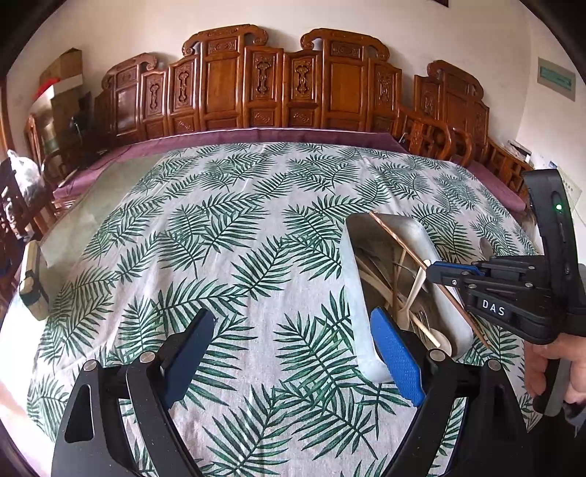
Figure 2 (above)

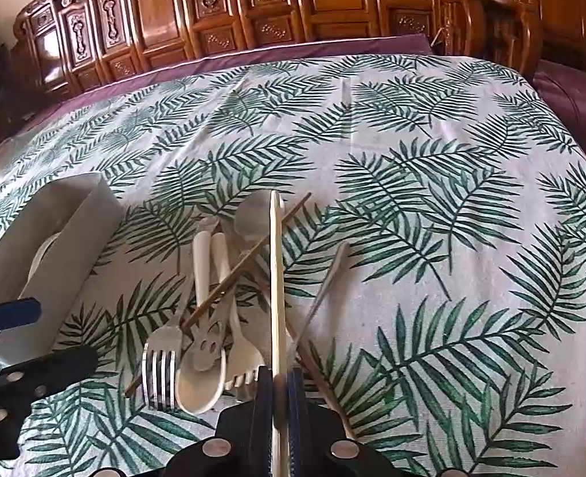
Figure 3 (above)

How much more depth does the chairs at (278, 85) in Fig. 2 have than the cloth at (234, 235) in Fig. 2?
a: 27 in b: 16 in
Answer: a
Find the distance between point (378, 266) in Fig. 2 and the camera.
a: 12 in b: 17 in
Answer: a
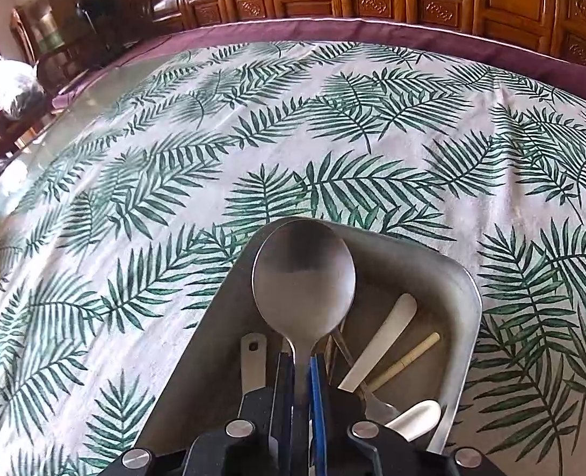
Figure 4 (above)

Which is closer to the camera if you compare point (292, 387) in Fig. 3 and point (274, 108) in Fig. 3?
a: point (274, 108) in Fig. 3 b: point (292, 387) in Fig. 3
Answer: b
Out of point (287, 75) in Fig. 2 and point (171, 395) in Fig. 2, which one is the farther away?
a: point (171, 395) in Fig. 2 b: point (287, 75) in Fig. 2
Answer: b
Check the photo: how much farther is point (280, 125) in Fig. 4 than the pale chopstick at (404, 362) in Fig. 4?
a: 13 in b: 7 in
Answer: b
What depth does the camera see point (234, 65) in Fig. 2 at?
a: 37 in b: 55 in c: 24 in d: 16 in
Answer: a
